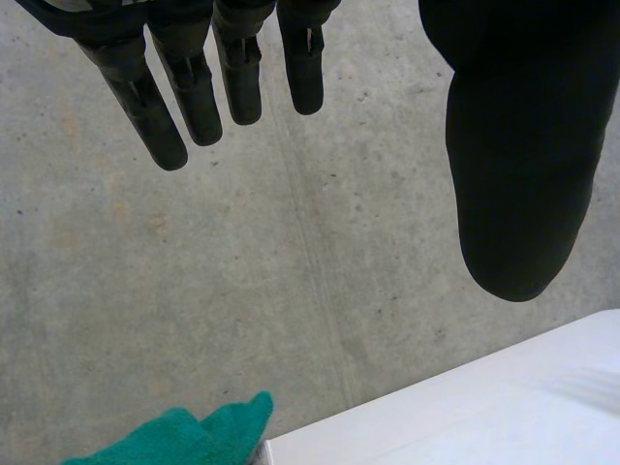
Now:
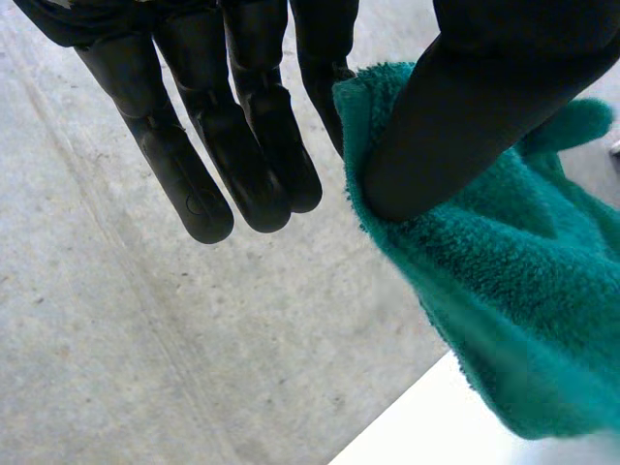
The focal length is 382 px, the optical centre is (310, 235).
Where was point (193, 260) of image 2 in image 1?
[343, 164]
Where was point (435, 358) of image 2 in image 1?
[543, 329]
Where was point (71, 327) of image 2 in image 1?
[234, 193]
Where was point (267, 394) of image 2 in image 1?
[379, 305]
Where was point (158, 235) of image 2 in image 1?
[318, 133]
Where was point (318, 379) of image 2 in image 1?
[427, 307]
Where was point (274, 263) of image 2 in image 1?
[415, 188]
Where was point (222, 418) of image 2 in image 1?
[336, 310]
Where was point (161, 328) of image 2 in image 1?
[303, 217]
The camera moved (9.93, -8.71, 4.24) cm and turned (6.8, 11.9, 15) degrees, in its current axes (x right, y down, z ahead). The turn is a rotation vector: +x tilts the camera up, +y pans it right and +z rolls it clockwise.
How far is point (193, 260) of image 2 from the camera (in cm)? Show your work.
In image 1: (343, 164)
Lens distortion: small
Without the rotation = (343, 164) rotated by (-6.8, -11.9, -15) degrees = (251, 214)
Disparity in x = 251 - 193 = 58 px
Pixels from centre = 251 - 310 = -59 px
Depth = (focal length * move right - pixels from centre * move ahead) / disparity = (382 * 9.93 - (-59) * 4.24) / 58 = (3793.26 - (-250.16)) / 58 = 4043.42 / 58 = 69.7 cm
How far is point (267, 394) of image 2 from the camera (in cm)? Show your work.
In image 1: (379, 305)
Lens distortion: small
Without the rotation = (379, 305) rotated by (-6.8, -11.9, -15) degrees = (322, 341)
Disparity in x = 322 - 267 = 55 px
Pixels from centre = 322 - 310 = 12 px
Depth = (focal length * move right - pixels from centre * move ahead) / disparity = (382 * 9.93 - 12 * 4.24) / 55 = (3793.26 - 50.88) / 55 = 3742.38 / 55 = 68.0 cm
